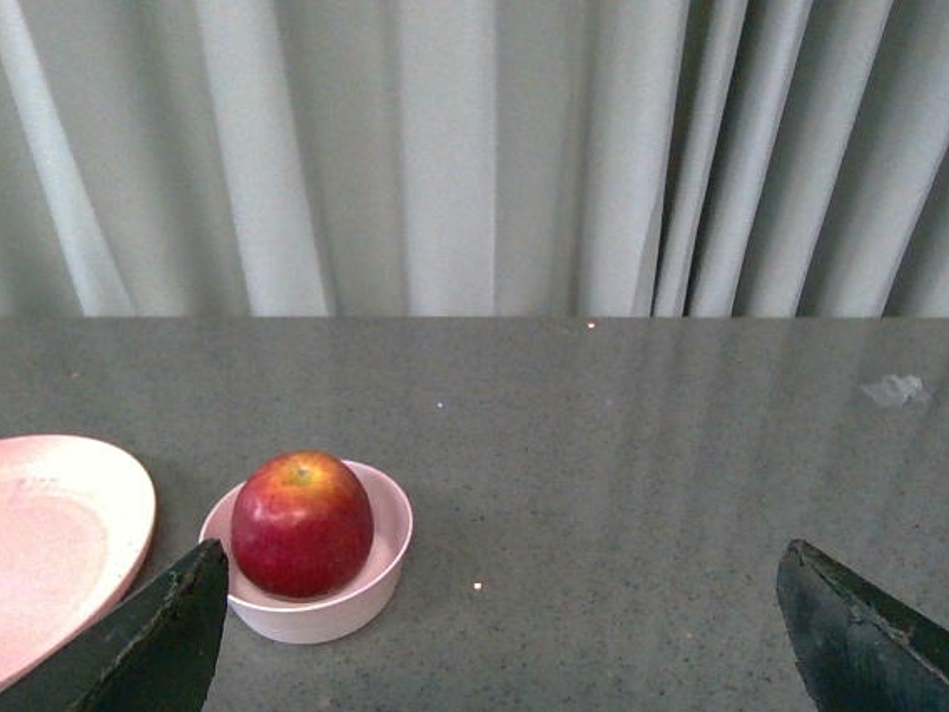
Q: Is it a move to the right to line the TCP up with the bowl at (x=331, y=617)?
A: No
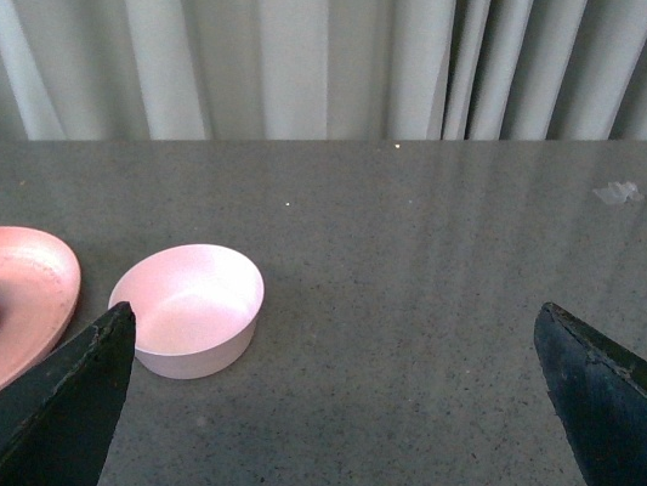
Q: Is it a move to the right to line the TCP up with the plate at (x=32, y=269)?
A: No
